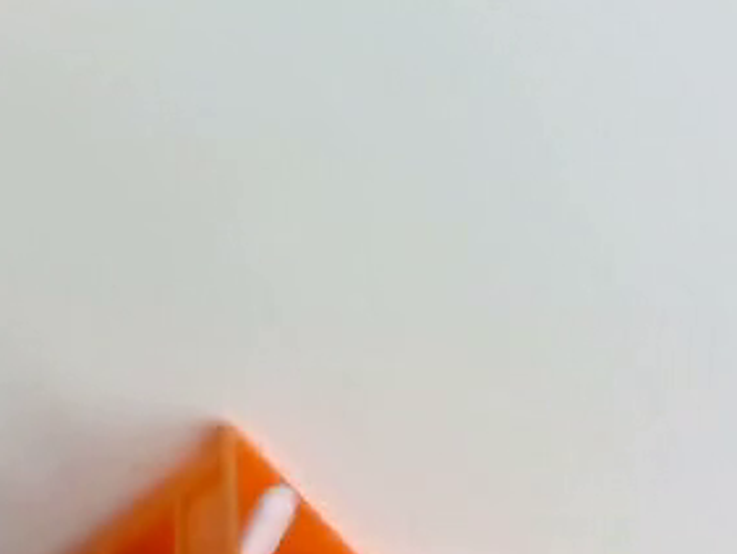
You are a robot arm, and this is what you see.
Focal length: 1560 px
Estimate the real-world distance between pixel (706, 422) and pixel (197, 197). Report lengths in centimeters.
Approx. 21.9 centimeters
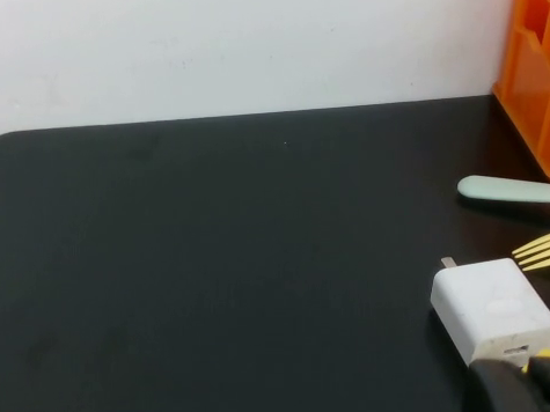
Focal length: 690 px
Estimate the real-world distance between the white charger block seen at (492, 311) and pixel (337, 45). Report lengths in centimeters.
Approx. 27.1 centimeters
